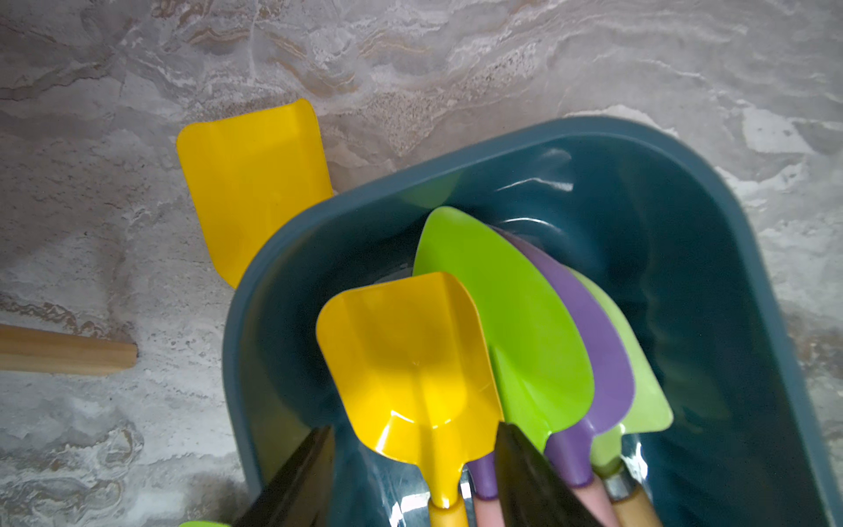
Operator: Compute the lateral displacement of the yellow shovel at [253, 158] from the center of the fingertips. I need it in millimetres. Just the number. Use signs: + is right.
Robot: -76
Operator: Compute the lateral displacement of the purple blade at [566, 449] from the center of the fingertips. I need it in millimetres. Just the number. Positive means right.
Robot: +62
Operator: Estimate how much forward motion is left before the fingertips draw level with the yellow shovel at [253, 158]. I need it in millimetres. Just the number.
Robot: 85
Operator: what's the forward distance to the purple blade at [566, 449] from the fingertips along the approach axis
I need it in millimetres. Just the number.
Robot: 13
Operator: Relative to the claw's center line in the wrist camera, how far up or down is the yellow shovel at [253, 158]? I need it in millimetres. Just the number. Count up as positive.
Robot: +69
Operator: How far is the purple blade at [566, 449] displaced vertically from the end effector's aim, in the end effector frame? I need it in millimetres. Just the number. Positive means up.
Robot: -26
